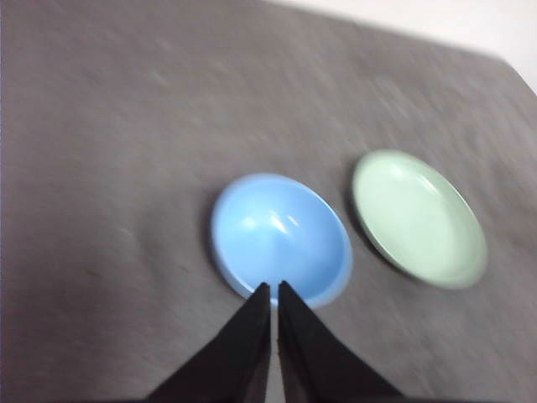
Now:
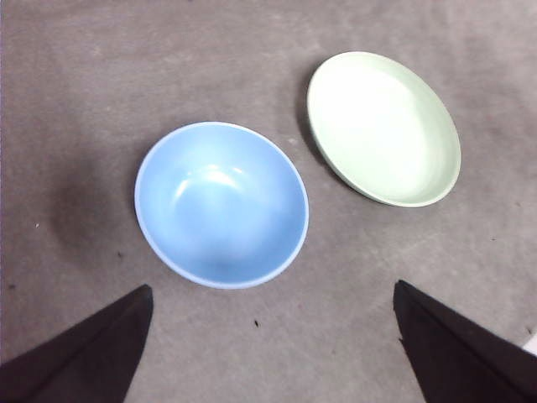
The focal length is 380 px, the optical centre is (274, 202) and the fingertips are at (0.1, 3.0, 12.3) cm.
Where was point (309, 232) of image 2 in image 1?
[342, 288]
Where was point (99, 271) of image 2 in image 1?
[167, 278]
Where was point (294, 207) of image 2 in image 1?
[335, 257]
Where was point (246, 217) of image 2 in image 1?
[293, 260]
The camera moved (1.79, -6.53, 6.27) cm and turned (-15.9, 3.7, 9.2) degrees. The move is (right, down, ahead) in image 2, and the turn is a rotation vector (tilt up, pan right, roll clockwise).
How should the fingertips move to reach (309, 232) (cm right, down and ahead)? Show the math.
Match in image 1: (342, 288)
Lens distortion: small
Corrected for the turn = (342, 288) rotated by (15.9, -3.7, -9.2) degrees = (320, 172)
Disparity in y = 172 − 232 = -60 px
Pixels from centre = 172 − 202 = -30 px
Depth = (focal length × move down − pixels from centre × move ahead) ÷ disparity = (380 × (-6.53) − (-30) × 6.27) ÷ (-60) = (-2481.4 − (-188.1)) ÷ (-60) = -2293.3 ÷ (-60) = 38.2 cm
Right of the camera = (x − centre x) × depth ÷ focal length = (309 − 274) × 38.2 ÷ 380 = 3.5 cm
Down from the camera = (y − centre y) × depth ÷ focal length = (232 − 202) × 38.2 ÷ 380 = 3.0 cm
From the fingertips = (right, down, depth) − fingertips = (3.5, 3.0, 38.2) − (0.1, 3.0, 12.3) = (3.4, 0.0, 25.9) cm
Would the fingertips close on that exact spot? no
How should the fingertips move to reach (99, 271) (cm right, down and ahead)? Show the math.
Match in image 1: (167, 278)
Lens distortion: small
Corrected for the turn = (167, 278) rotated by (15.9, -3.7, -9.2) degrees = (148, 190)
Disparity in y = 190 − 271 = -81 px
Pixels from centre = 190 − 202 = -12 px
Depth = (focal length × move down − pixels from centre × move ahead) ÷ disparity = (380 × (-6.53) − (-12) × 6.27) ÷ (-81) = (-2481.4 − (-75.24)) ÷ (-81) = -2406.16 ÷ (-81) = 29.7 cm
Right of the camera = (x − centre x) × depth ÷ focal length = (99 − 274) × 29.7 ÷ 380 = -13.7 cm
Down from the camera = (y − centre y) × depth ÷ focal length = (271 − 202) × 29.7 ÷ 380 = 5.4 cm
From the fingertips = (right, down, depth) − fingertips = (-13.7, 5.4, 29.7) − (0.1, 3.0, 12.3) = (-13.8, 2.4, 17.4) cm
Would the fingertips close on that exact spot? no
